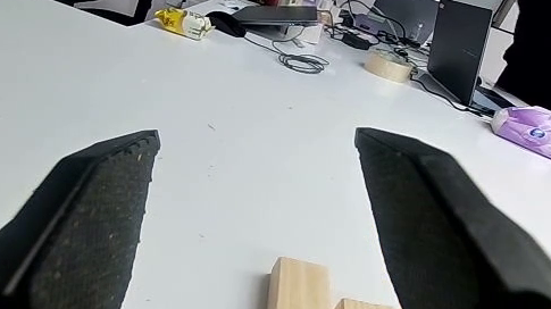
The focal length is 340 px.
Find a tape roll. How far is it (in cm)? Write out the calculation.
Position in the image: (387, 66)
Endpoints: (368, 58), (410, 75)
Size in pixels = sqrt((410 - 368)^2 + (75 - 58)^2) = 45 px
Actual size: about 11.3 cm
Distance from the camera = focal length * actual size / size in pixels = 340 * 11.3 / 45 = 85.4 cm
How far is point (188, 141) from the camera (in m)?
0.342
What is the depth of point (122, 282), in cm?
7.6
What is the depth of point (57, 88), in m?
0.353
